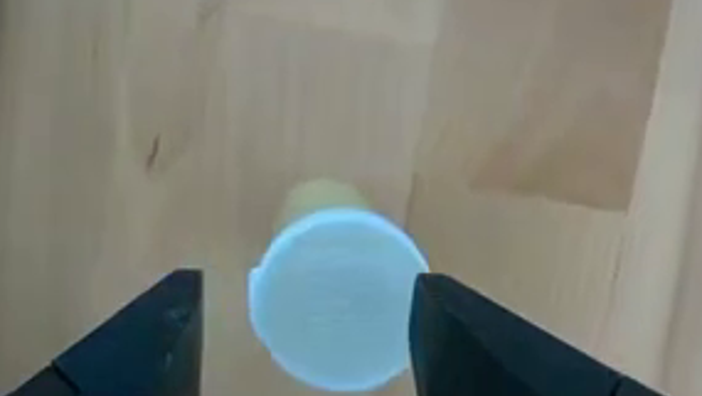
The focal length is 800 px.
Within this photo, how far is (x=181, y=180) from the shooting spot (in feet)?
0.595

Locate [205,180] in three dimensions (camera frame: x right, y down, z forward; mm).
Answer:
(-34, -4, 182)

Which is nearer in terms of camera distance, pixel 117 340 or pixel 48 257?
pixel 117 340

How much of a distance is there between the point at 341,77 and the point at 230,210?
3.9cm

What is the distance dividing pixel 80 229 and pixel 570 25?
0.120m

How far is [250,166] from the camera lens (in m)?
0.182

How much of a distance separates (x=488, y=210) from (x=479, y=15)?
0.043 m

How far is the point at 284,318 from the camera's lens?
4.80 inches

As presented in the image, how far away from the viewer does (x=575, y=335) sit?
18.8cm

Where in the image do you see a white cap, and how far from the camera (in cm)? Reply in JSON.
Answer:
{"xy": [331, 301], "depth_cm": 12.3}

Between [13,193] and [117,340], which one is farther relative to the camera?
[13,193]

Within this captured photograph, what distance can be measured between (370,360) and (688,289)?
0.095 m

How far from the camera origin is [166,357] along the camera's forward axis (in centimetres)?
7.7

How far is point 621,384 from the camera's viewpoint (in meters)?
0.078

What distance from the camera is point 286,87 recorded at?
0.180 metres

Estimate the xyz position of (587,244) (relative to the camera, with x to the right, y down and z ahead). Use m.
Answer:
(0.051, 0.010, 0.186)

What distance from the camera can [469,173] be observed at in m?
0.184
